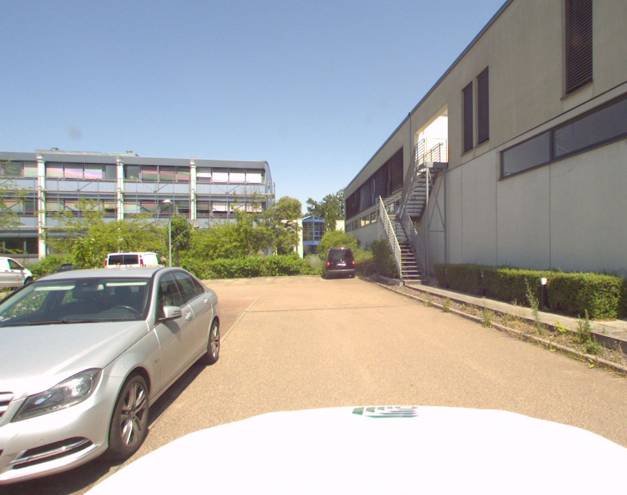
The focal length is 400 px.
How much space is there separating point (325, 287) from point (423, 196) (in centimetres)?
663

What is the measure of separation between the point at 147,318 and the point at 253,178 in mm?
36345

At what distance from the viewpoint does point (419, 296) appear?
12744 mm

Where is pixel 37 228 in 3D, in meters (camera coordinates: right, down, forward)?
(-22.29, -1.52, 37.95)

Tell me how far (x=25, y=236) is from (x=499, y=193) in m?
39.6

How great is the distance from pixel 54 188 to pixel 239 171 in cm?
1516

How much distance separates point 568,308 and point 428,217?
9.74 m

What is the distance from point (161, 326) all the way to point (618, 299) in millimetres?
7729

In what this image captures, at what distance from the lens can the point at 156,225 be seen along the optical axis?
31.4 metres

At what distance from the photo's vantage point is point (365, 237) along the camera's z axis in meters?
38.1

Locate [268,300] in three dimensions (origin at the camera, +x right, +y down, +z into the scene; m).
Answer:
(-1.47, 1.89, 15.09)

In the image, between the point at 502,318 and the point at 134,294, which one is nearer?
the point at 134,294

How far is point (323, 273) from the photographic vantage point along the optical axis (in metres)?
28.3

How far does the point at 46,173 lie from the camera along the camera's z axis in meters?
38.9

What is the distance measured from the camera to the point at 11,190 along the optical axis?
37819 mm

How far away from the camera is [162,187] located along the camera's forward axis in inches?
1533

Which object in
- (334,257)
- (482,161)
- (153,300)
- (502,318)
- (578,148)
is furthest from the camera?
(334,257)

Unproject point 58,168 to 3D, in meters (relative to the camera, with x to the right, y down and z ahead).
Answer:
(-21.19, -6.65, 38.94)

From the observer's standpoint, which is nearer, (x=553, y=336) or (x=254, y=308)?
(x=553, y=336)

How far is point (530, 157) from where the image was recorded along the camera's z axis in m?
12.8

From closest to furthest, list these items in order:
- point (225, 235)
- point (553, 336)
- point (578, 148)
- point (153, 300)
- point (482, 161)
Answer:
1. point (153, 300)
2. point (553, 336)
3. point (578, 148)
4. point (482, 161)
5. point (225, 235)

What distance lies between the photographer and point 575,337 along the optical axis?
5.81m
